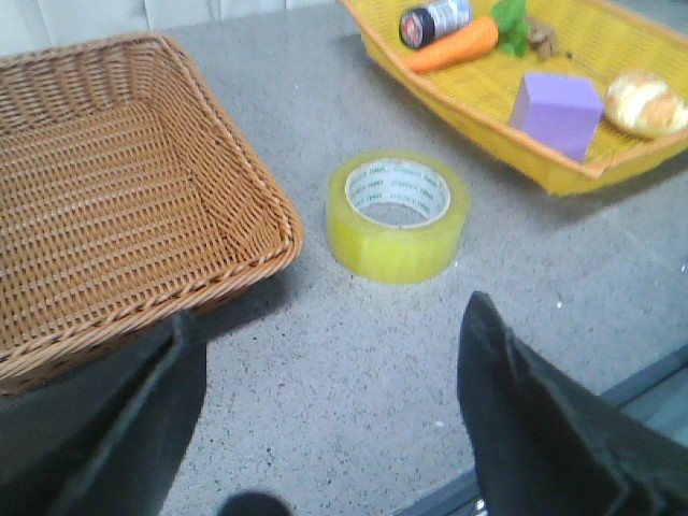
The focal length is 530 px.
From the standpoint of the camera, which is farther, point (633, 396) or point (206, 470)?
point (633, 396)

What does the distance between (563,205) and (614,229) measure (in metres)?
0.045

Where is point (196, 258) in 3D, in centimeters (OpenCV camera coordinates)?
(-11.1, 1.8, 39.5)

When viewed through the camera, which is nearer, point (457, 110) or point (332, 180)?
point (332, 180)

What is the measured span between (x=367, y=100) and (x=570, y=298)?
305 millimetres

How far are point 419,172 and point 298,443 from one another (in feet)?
0.761

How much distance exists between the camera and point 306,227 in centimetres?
44.5

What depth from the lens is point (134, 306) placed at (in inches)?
11.79

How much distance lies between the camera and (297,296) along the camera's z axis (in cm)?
39.4

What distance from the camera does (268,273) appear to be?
1.067ft

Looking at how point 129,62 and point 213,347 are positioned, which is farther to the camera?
point 129,62

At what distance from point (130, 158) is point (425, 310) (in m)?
0.293

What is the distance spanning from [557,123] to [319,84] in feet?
0.879

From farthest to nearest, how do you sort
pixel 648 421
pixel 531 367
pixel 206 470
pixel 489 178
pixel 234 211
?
pixel 489 178 → pixel 234 211 → pixel 648 421 → pixel 206 470 → pixel 531 367

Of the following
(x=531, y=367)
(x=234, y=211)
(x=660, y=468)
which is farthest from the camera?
(x=234, y=211)

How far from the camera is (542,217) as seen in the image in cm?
46.2

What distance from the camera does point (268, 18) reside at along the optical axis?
717 millimetres

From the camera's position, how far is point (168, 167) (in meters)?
0.471

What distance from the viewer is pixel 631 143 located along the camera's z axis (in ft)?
1.700

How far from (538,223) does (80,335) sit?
1.179ft

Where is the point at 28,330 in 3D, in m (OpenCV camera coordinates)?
(-0.207, 0.063, 0.347)

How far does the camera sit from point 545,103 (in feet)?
1.469

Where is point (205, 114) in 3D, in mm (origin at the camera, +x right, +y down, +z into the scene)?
(-116, -100, 442)
